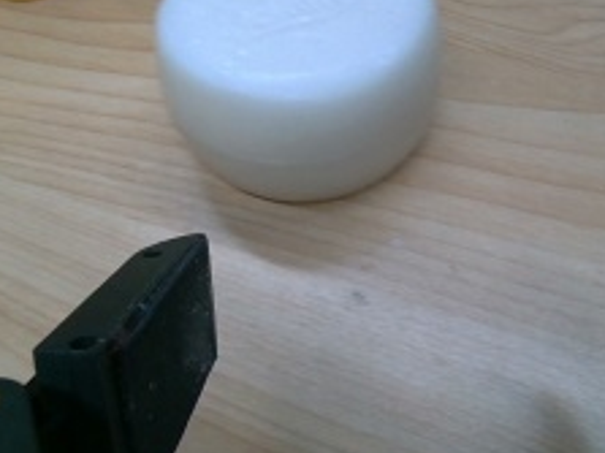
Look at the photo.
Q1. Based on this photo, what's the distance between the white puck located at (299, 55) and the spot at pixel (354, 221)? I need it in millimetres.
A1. ~41mm

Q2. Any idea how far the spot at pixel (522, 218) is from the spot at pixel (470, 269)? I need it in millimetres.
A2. ~20mm

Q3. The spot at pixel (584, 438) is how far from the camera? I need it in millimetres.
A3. ~107mm

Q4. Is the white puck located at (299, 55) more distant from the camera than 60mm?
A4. Yep

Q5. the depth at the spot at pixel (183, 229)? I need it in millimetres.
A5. ~147mm

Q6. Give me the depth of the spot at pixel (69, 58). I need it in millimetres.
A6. ~188mm

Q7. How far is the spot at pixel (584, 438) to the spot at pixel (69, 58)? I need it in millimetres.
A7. ~174mm

